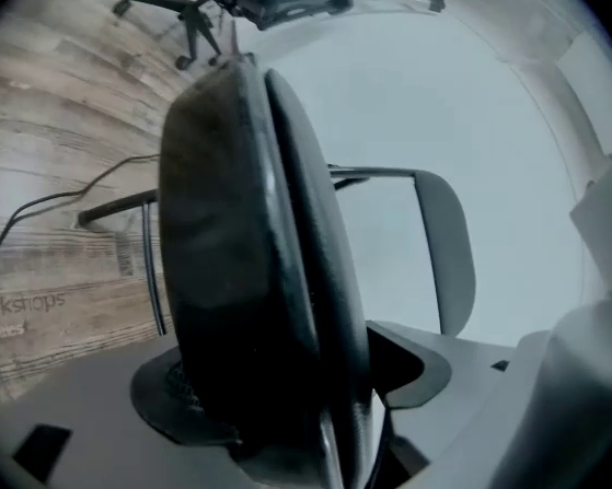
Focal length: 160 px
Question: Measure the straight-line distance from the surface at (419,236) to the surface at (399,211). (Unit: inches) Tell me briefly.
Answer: A string stretched from the surface at (419,236) to the surface at (399,211) would measure 5.6in.

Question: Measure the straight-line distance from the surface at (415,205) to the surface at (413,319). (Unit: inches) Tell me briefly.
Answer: A string stretched from the surface at (415,205) to the surface at (413,319) would measure 20.6in.

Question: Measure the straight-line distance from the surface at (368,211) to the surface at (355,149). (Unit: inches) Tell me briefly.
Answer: A string stretched from the surface at (368,211) to the surface at (355,149) would measure 11.8in.

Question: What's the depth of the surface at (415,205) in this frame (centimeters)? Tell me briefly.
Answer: The range from the camera to the surface at (415,205) is 63.3cm.

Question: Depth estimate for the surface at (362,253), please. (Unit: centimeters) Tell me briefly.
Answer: The surface at (362,253) appears at a camera distance of 69.9cm.

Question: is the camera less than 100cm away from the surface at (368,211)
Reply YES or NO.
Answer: YES

